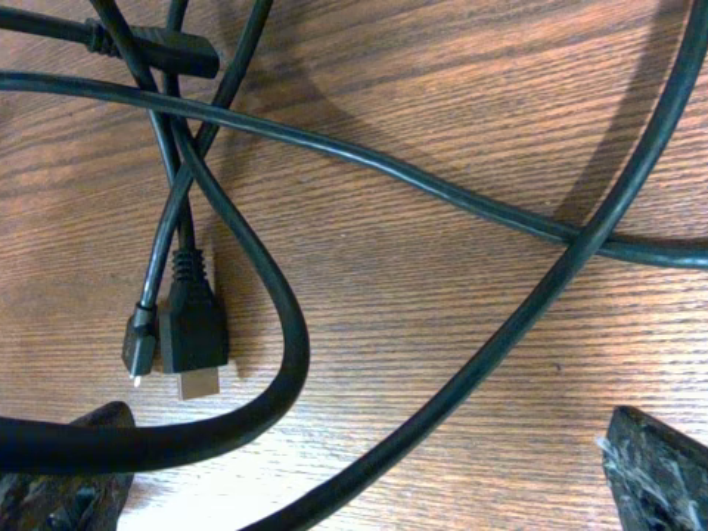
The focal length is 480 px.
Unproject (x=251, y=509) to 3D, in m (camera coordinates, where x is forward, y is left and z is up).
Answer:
(0.173, 0.037, -0.088)

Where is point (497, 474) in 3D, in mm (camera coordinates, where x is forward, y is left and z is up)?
(134, -41, -59)

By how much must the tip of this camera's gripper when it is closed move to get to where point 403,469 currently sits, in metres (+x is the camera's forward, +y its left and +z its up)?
(0.052, -0.012, -0.028)

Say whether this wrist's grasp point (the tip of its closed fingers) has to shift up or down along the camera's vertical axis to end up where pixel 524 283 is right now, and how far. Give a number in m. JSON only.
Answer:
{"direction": "up", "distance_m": 0.029}

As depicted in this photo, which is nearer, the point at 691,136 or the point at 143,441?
the point at 143,441

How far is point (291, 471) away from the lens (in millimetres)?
165

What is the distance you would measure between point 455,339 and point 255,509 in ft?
0.320

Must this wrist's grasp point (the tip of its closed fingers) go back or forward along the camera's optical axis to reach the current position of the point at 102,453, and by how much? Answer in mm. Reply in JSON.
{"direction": "back", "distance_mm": 29}

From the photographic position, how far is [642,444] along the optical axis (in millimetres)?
82

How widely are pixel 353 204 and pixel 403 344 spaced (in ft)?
0.155

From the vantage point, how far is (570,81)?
0.410 ft

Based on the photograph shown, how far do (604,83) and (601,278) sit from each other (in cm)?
5.1

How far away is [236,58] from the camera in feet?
0.544

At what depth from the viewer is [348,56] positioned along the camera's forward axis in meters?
0.155

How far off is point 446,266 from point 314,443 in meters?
0.075

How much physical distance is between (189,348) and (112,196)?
0.275 ft

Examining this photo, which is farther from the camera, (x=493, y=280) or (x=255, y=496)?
(x=255, y=496)

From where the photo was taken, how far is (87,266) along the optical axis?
21.4 cm

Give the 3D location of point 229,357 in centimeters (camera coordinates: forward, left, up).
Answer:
(17.8, 4.5, -3.4)

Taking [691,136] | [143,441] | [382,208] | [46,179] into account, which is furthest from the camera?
[46,179]

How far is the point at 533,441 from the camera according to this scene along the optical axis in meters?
0.129

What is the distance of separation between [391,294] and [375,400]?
34mm

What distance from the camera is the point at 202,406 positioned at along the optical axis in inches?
7.24

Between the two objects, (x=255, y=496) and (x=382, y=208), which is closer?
(x=382, y=208)

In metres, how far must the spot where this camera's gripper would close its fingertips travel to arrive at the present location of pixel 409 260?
0.064

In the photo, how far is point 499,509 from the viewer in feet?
0.438

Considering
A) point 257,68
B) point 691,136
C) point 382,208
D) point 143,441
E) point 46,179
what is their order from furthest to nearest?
1. point 46,179
2. point 257,68
3. point 382,208
4. point 691,136
5. point 143,441
